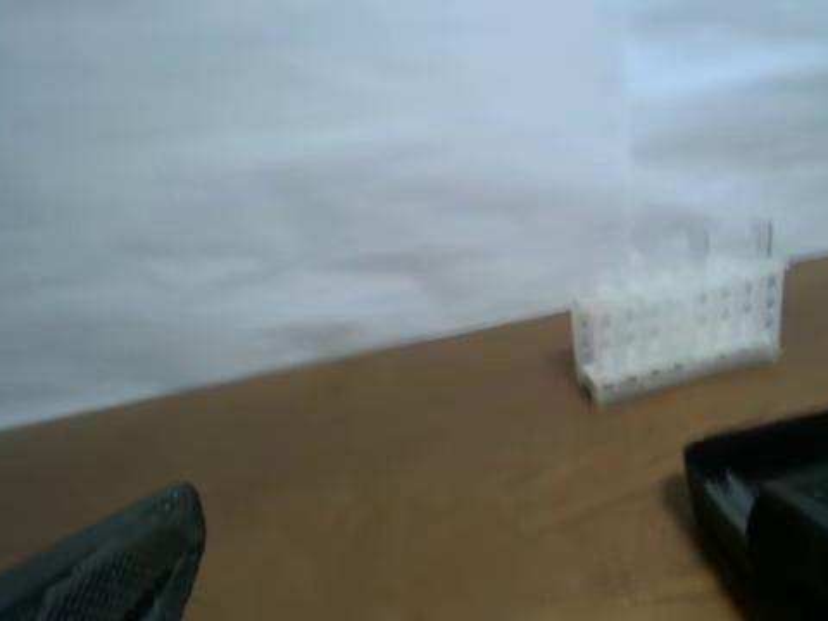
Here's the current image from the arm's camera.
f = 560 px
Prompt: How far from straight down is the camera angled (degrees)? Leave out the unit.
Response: 68

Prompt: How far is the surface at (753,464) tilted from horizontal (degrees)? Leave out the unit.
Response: 83

